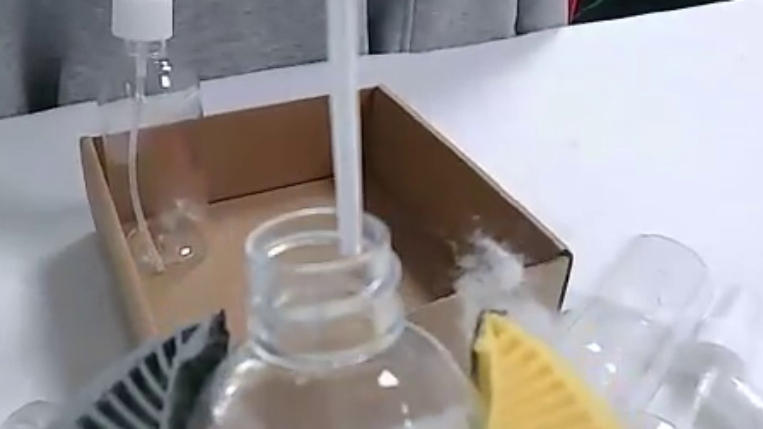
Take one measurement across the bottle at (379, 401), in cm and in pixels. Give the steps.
Actual size ≈ 3.7 cm
Opposite edges: (206, 391), (480, 407)
Size in the image = √((480 − 206)² + (407 − 391)²) = 274 px
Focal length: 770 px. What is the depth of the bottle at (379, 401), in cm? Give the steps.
Distance from the camera = focal length × actual size / size in the image = 770 × 3.7 / 274 = 10.4 cm
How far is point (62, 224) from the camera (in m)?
0.385
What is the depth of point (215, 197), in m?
0.390
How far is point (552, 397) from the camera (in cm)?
9.7
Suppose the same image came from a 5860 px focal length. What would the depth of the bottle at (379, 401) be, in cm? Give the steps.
Distance from the camera = focal length × actual size / size in the image = 5860 × 3.7 / 274 = 79.1 cm
